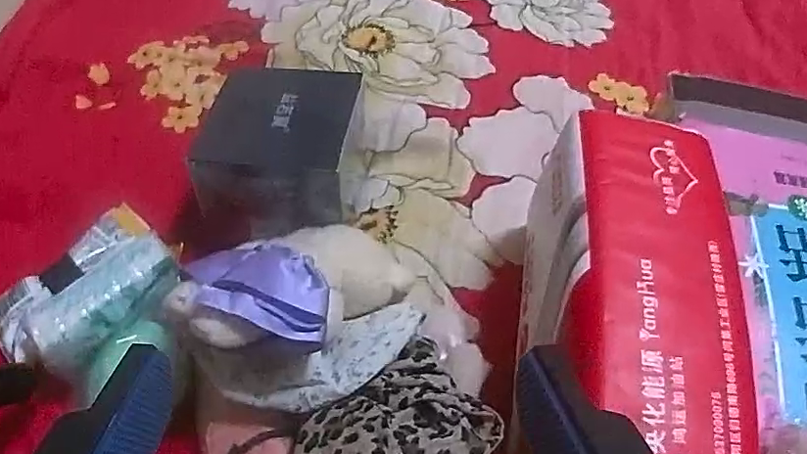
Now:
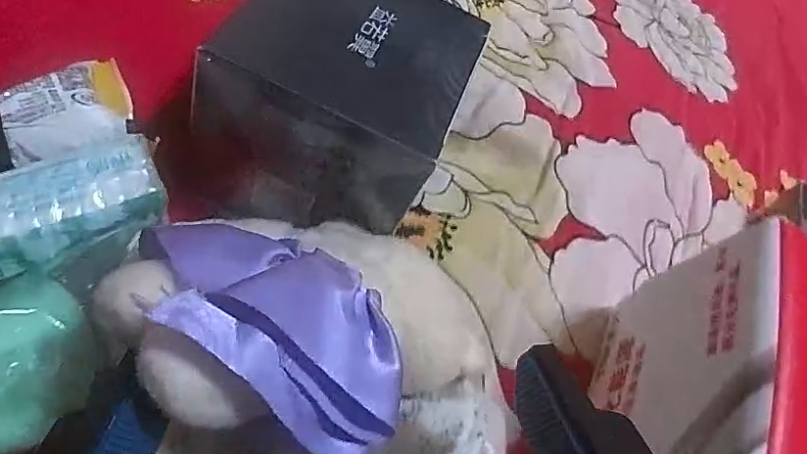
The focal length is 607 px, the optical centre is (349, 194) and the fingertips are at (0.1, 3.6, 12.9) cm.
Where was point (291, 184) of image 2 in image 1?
[270, 219]
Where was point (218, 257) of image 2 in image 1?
[216, 266]
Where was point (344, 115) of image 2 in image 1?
[283, 166]
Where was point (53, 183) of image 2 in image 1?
[110, 273]
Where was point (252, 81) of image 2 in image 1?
[225, 167]
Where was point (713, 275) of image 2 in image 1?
[551, 168]
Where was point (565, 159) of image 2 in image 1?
[463, 138]
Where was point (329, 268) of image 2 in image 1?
[278, 250]
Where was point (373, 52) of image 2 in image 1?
[286, 123]
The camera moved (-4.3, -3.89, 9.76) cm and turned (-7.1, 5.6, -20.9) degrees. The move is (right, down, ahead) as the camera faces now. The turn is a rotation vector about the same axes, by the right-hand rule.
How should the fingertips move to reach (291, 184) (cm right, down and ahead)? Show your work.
In image 1: (270, 219)
Lens distortion: small
Without the rotation = (270, 219) rotated by (7.1, -5.6, 20.9) degrees = (219, 104)
Disparity in y = 104 - 184 = -80 px
Pixels from centre = 104 - 194 = -90 px
Depth = (focal length * move down - pixels from centre * move ahead) / disparity = (607 * (-3.89) - (-90) * 9.76) / (-80) = (-2361.23 - (-878.4)) / (-80) = -1482.83 / (-80) = 18.5 cm
Right of the camera = (x - centre x) * depth / focal length = (291 - 349) * 18.5 / 607 = -1.8 cm
Down from the camera = (y - centre y) * depth / focal length = (184 - 194) * 18.5 / 607 = -0.3 cm
Offset = (right, down, depth) - fingertips = (-1.8, -0.3, 18.5) - (0.1, 3.6, 12.9) = (-1.9, -3.9, 5.6) cm
Between the fingers? no
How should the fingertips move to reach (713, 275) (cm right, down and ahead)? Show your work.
In image 1: (551, 168)
Lens distortion: too large to triangulate
Estimated depth ≈ 15.8 cm
Right of the camera ≈ 11.0 cm
Down from the camera ≈ 2.4 cm
Offset = (right, down, depth) - fingertips = (11.0, 2.4, 15.8) - (0.1, 3.6, 12.9) = (10.9, -1.2, 2.9) cm
Between the fingers? no
